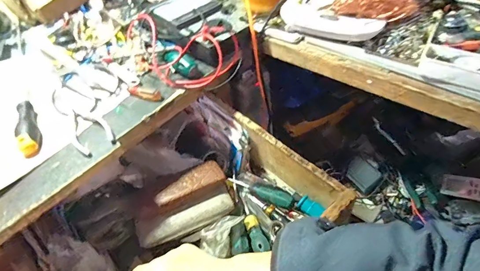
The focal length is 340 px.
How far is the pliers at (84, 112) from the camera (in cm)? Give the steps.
Edge pixels: (57, 88), (91, 155)
Physical size across the view ≈ 11.1 cm
Apparent size = sqrt((91 - 57)^2 + (155 - 88)^2) = 75 px
Distance = focal length * physical size / apparent size = 340 * 11.1 / 75 = 50.3 cm
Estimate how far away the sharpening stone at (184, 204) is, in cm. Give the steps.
Edge pixels: (136, 233), (226, 183)
Physical size across the view ≈ 16.1 cm
Apparent size = sqrt((226 - 136)^2 + (233 - 183)^2) = 103 px
Distance = focal length * physical size / apparent size = 340 * 16.1 / 103 = 53.1 cm
